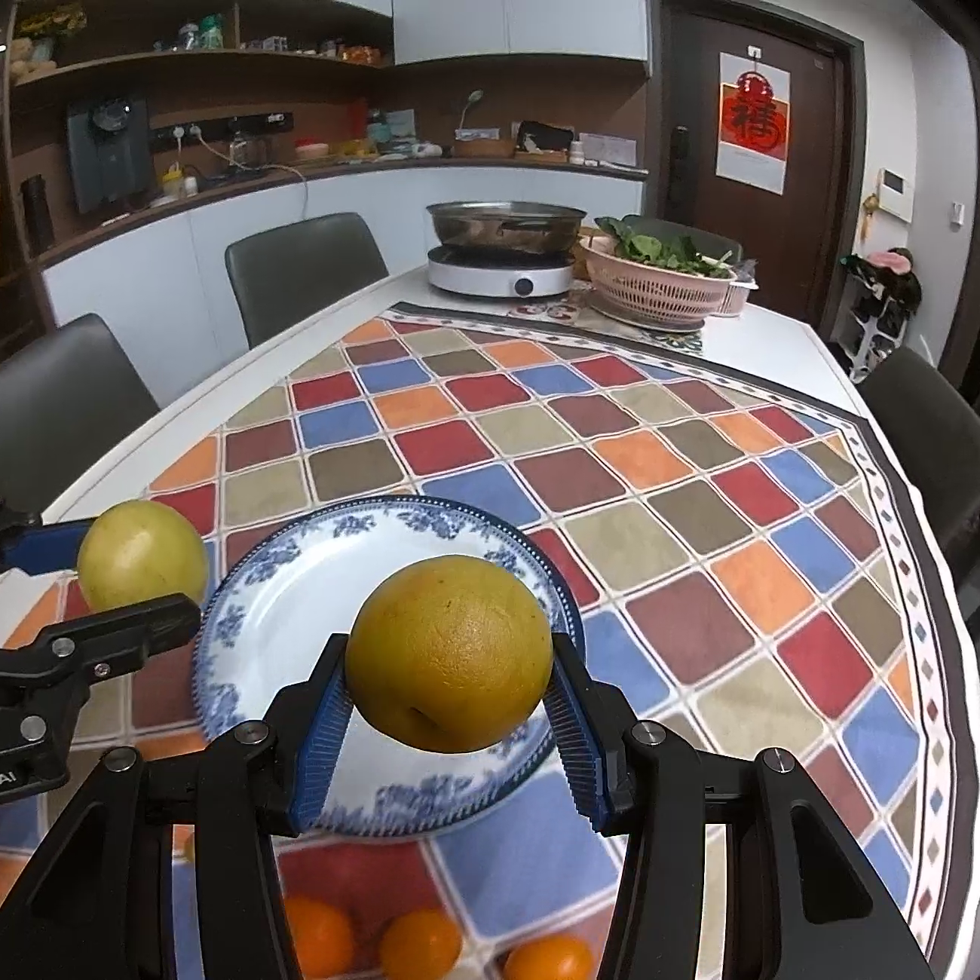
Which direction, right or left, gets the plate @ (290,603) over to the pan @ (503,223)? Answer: right
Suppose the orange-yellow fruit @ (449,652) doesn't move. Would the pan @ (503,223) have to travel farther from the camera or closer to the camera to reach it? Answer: closer
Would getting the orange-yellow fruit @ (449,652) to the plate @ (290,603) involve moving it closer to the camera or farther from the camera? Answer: farther
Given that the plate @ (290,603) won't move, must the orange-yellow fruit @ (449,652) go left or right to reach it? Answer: left
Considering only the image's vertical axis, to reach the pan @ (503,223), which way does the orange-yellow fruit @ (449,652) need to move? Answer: up
